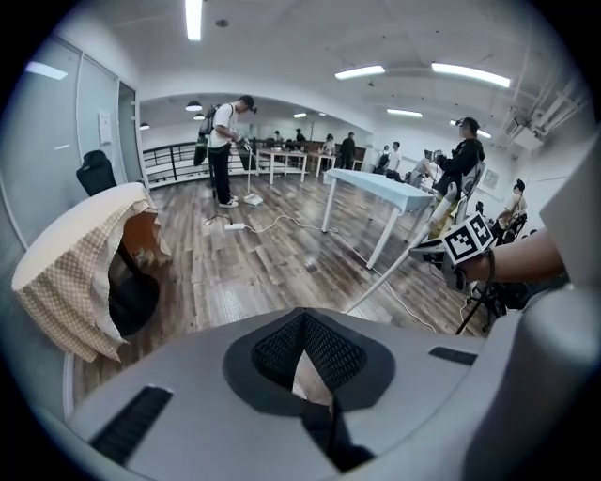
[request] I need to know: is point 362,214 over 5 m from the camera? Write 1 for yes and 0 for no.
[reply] 0
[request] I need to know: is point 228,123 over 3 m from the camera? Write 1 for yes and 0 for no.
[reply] 0
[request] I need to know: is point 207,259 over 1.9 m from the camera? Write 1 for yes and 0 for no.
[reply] 0
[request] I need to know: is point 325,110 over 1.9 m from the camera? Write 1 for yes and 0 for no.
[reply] 1
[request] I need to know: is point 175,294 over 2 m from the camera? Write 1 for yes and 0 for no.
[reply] 0
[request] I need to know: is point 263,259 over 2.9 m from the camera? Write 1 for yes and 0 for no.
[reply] 0
